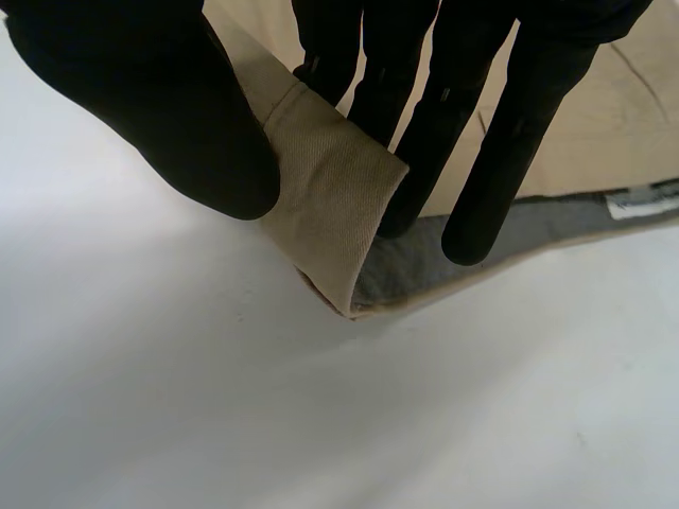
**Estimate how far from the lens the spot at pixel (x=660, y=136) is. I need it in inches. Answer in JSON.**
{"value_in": 12.2}

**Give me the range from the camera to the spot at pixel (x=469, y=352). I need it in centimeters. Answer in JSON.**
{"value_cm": 23.4}

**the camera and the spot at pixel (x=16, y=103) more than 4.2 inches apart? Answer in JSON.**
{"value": true}

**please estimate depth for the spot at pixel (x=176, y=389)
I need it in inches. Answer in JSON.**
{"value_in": 8.3}

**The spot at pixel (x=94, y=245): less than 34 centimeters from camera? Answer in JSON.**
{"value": true}

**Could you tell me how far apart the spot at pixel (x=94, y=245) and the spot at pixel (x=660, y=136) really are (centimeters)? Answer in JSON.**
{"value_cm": 39.2}

